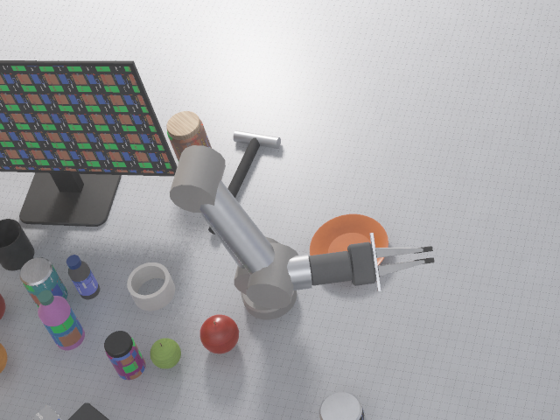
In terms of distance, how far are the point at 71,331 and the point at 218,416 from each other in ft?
1.24

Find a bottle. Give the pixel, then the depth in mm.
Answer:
(82,277), 2766 mm

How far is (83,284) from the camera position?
2.78 metres

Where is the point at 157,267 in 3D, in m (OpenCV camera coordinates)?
(-0.266, 0.124, 2.787)

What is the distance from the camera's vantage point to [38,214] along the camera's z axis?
2.99 m

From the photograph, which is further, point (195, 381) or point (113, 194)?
point (113, 194)

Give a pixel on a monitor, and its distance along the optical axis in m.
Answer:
[77, 136], 2.816 m

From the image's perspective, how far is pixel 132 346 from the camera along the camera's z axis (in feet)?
8.60

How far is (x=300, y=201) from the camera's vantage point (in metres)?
2.88

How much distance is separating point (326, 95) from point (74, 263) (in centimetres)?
73.9

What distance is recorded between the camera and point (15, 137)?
286.6 cm

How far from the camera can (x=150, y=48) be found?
327.5 cm

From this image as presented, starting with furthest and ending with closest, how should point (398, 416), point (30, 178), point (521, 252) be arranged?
point (30, 178)
point (521, 252)
point (398, 416)

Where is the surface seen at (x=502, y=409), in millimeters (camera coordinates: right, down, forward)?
(427, 381, 2469)

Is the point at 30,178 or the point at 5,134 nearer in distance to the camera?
the point at 5,134

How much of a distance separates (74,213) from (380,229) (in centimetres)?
72.2

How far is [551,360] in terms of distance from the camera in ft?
8.24

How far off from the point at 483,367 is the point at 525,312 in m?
0.15

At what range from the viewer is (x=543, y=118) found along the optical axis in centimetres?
288.2
